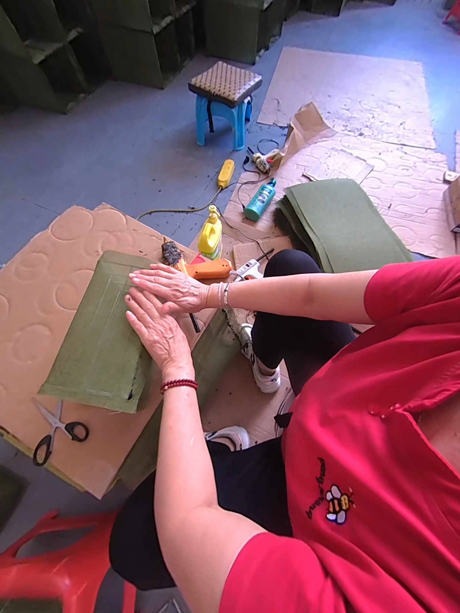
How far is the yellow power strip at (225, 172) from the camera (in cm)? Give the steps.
Edge pixels: (231, 159), (220, 189)
Actual span ≈ 17.4 cm
Span in the image = sqrt((231 - 220)^2 + (189 - 159)^2) = 32 px
Focal length ≈ 230 px
Depth = focal length * actual span / span in the image = 230 * 17.4 / 32 = 125.1 cm
